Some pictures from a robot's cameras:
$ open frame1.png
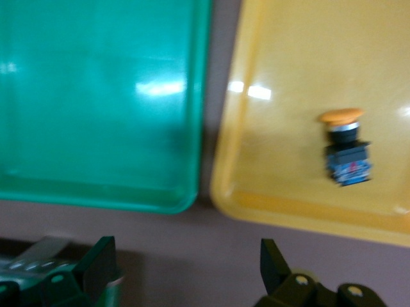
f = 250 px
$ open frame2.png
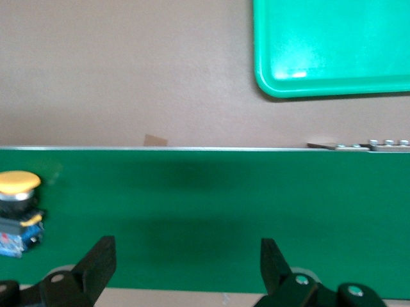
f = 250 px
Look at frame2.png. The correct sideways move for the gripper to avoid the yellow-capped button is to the right.
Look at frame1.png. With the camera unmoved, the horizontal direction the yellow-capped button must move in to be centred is left.
